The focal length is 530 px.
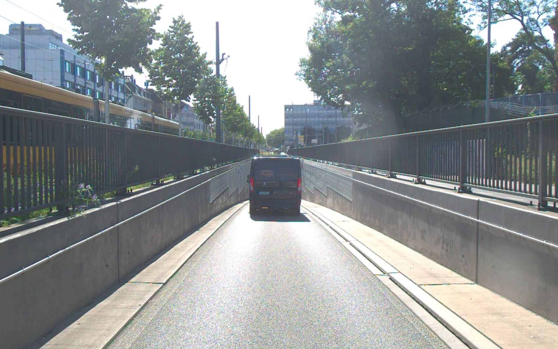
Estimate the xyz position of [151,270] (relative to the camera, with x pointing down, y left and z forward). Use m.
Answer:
(1.36, 1.89, 7.87)

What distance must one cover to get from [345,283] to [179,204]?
17.6 feet

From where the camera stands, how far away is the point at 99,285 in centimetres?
619

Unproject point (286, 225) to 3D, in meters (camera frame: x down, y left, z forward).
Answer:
(1.46, -0.24, 15.97)

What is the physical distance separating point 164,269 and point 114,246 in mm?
1288

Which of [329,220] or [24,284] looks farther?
[329,220]

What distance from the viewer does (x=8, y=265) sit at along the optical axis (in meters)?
4.02

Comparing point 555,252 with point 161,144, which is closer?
point 555,252

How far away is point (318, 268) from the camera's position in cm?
857

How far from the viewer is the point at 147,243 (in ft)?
27.9

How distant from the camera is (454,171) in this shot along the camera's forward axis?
8.81 meters

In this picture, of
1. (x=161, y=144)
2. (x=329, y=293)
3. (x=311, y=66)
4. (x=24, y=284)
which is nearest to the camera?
(x=24, y=284)

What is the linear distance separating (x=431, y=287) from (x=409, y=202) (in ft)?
13.3

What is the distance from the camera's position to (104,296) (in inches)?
246

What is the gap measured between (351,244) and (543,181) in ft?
19.1

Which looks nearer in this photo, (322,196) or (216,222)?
(216,222)

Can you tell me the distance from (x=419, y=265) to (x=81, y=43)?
27.1ft

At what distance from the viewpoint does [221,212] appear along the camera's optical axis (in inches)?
828

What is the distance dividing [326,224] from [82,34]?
8.73 meters

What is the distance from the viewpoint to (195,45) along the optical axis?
2171 centimetres

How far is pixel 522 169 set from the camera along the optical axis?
6466 mm

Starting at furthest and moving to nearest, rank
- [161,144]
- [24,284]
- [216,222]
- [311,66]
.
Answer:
[311,66] → [216,222] → [161,144] → [24,284]

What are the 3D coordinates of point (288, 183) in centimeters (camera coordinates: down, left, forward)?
(32, -35, 1971)
